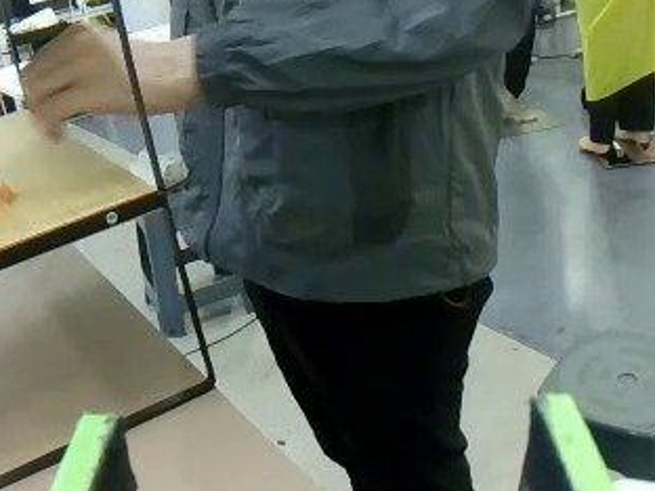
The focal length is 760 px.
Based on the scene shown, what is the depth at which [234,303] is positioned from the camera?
97.10 inches

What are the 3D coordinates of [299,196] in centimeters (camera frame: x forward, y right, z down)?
(66.0, -2.5, -4.3)

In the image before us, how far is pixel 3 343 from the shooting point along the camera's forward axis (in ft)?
2.150

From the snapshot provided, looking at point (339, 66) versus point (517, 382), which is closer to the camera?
point (339, 66)

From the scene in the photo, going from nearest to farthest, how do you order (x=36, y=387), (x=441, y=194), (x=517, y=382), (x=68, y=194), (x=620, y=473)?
1. (x=68, y=194)
2. (x=36, y=387)
3. (x=441, y=194)
4. (x=620, y=473)
5. (x=517, y=382)

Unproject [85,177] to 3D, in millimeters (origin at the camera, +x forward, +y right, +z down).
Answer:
(531, -177, -49)

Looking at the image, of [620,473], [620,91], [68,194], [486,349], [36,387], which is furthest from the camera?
[620,91]

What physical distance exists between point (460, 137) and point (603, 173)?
2.490m

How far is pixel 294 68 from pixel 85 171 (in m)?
0.176

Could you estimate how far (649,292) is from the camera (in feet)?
6.845

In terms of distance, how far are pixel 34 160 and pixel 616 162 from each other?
2824 millimetres

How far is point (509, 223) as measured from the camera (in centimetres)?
266.4

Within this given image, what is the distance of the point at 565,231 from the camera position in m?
2.526

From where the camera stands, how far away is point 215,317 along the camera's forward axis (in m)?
2.448

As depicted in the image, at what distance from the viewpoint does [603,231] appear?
97.66 inches

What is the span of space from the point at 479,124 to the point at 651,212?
2.137 metres

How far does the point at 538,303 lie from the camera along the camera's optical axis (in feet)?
7.079

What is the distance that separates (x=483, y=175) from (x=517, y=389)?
1.219 metres

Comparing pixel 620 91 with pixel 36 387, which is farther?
pixel 620 91

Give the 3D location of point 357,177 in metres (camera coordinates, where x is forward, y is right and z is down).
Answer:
(0.637, 0.026, -0.057)

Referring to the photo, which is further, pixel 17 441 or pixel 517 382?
pixel 517 382

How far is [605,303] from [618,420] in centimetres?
107.2

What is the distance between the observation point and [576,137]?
3.311 m
